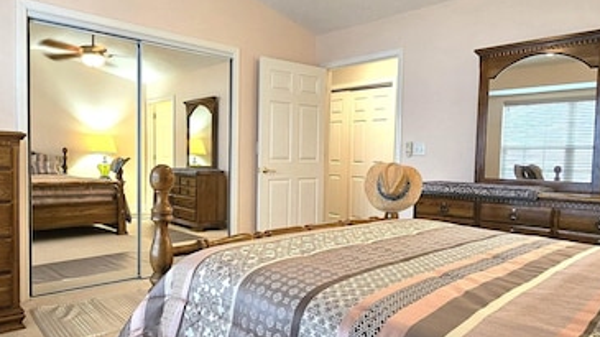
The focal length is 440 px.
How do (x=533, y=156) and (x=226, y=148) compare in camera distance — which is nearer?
(x=533, y=156)

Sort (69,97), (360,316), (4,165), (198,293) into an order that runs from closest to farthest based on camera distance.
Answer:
(360,316) → (198,293) → (4,165) → (69,97)

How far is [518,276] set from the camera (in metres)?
1.33

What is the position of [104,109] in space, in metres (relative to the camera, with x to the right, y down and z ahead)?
(-1.65, -0.50, 3.50)

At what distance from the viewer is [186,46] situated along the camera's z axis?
3772 millimetres

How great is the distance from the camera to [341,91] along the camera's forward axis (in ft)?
20.3

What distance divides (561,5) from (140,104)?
3.32 metres

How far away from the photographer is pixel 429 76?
4121 millimetres

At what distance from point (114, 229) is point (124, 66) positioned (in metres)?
1.41

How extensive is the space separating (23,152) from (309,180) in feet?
9.32

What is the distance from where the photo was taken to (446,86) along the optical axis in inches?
159

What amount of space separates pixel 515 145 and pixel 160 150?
9.82 feet

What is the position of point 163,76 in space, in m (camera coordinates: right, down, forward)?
(-1.22, -0.82, 3.76)

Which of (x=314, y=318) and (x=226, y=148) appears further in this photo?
(x=226, y=148)

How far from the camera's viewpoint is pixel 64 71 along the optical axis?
320cm

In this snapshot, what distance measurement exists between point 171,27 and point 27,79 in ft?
4.19

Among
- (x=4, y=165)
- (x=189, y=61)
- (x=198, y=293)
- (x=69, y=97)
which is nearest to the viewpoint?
(x=198, y=293)

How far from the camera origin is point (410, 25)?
4234mm

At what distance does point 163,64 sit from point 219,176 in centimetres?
121

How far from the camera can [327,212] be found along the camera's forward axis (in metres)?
6.22

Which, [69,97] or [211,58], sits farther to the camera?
[211,58]

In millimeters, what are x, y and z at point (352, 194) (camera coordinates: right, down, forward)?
(681, 361, 6082)

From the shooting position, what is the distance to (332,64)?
4.86m
